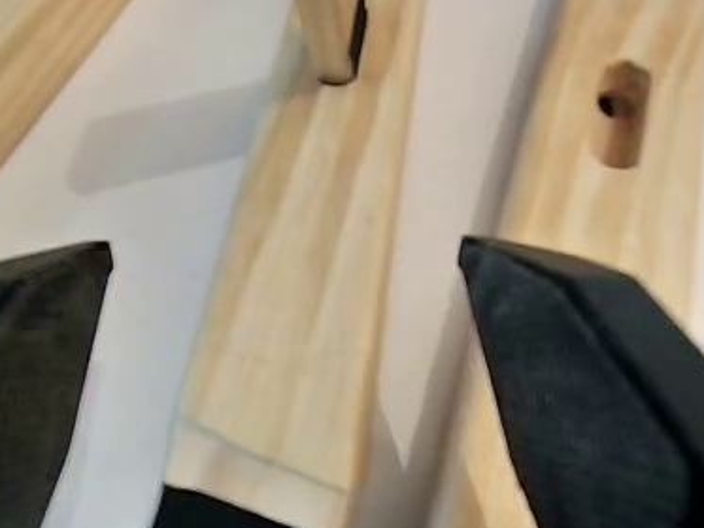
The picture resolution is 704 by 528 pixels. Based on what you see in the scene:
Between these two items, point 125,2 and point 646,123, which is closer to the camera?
point 646,123

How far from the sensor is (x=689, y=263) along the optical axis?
12.5 cm

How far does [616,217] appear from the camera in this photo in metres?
0.13

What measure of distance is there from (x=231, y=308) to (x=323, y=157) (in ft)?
0.14

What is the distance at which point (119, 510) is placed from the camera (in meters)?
0.11

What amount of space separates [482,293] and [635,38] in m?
0.10

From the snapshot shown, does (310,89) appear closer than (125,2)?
Yes

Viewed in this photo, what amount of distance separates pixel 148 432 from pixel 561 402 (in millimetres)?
84

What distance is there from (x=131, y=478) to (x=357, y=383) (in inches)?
2.00

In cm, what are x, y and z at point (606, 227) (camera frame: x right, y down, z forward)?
(5.2, -0.8, 12.7)

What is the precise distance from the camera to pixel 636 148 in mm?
138

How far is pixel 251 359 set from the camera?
11.6 centimetres

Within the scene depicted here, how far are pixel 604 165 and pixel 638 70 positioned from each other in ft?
0.10

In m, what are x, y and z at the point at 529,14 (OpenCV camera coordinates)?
(0.053, -0.076, 0.181)

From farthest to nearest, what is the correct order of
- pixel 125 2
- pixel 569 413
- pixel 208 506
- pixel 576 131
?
pixel 125 2 > pixel 576 131 > pixel 208 506 > pixel 569 413

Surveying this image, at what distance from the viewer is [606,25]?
154 millimetres

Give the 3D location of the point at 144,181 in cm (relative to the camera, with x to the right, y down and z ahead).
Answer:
(-5.7, -2.3, 15.1)

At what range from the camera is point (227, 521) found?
0.10 meters

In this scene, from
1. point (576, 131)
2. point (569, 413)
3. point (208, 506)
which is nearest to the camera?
point (569, 413)

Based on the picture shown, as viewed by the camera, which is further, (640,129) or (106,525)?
(640,129)

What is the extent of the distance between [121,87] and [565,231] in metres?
0.13

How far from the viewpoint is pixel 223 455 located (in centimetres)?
10.8

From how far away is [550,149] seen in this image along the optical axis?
0.450ft
